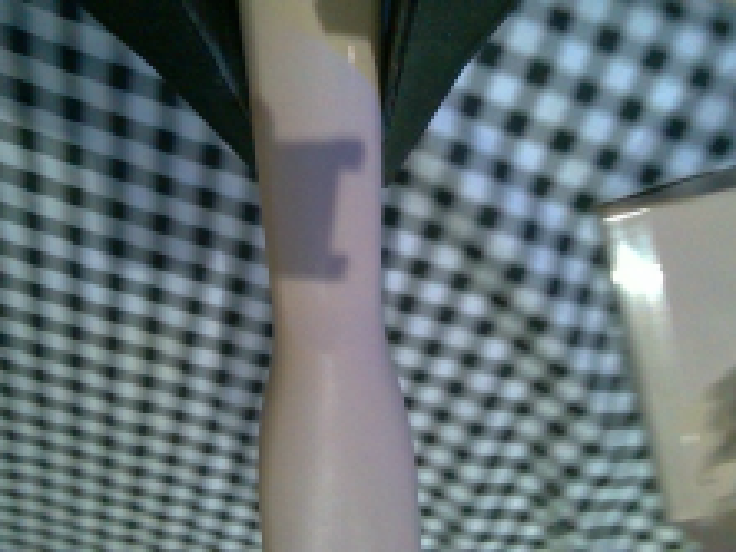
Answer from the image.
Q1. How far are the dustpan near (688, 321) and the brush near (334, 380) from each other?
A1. roughly 0.211 metres

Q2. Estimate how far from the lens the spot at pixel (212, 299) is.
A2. roughly 0.231 metres

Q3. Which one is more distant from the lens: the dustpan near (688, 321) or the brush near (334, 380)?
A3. the dustpan

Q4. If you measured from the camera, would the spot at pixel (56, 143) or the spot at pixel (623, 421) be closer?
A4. the spot at pixel (56, 143)

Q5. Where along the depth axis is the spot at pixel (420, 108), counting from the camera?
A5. roughly 0.074 metres

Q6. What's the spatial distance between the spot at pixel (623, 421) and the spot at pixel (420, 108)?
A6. roughly 0.254 metres

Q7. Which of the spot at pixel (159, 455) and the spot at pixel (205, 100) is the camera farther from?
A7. the spot at pixel (159, 455)

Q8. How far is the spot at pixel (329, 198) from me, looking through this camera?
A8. roughly 0.080 metres

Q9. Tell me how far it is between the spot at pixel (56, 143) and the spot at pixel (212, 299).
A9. roughly 0.097 metres

